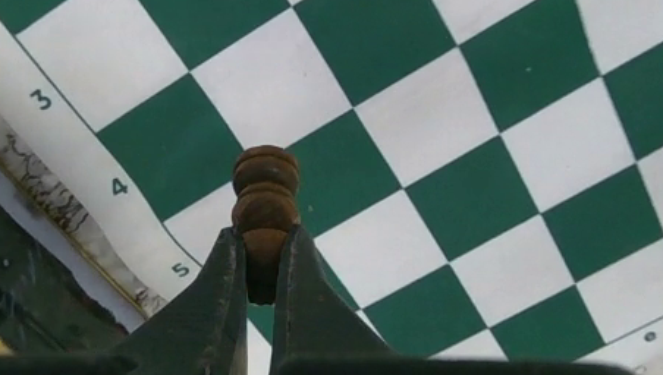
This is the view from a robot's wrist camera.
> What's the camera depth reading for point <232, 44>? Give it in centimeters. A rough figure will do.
Approx. 19 centimetres
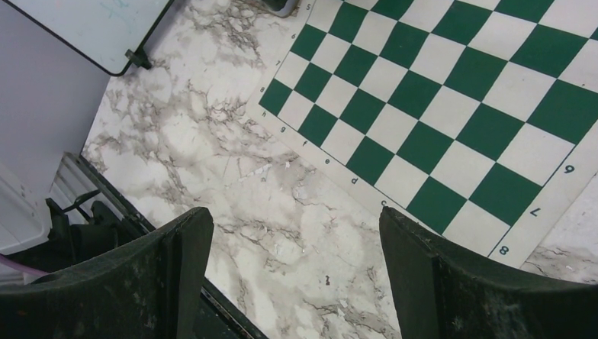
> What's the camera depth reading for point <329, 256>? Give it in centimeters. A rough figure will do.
Approx. 33 centimetres
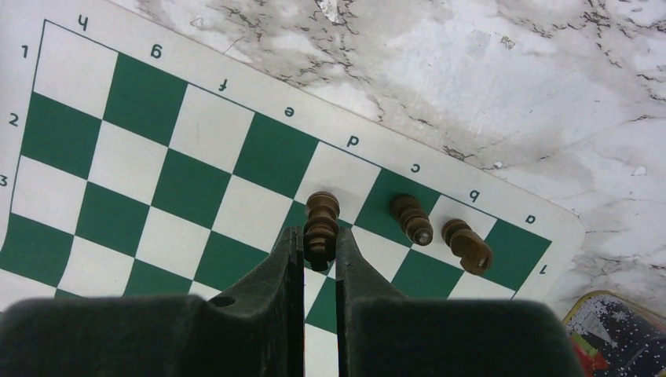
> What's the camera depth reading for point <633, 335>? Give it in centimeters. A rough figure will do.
Approx. 18 centimetres
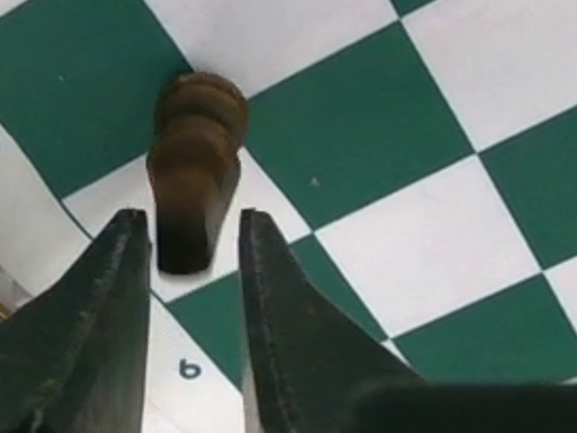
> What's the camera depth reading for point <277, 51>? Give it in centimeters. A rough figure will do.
Approx. 17 centimetres
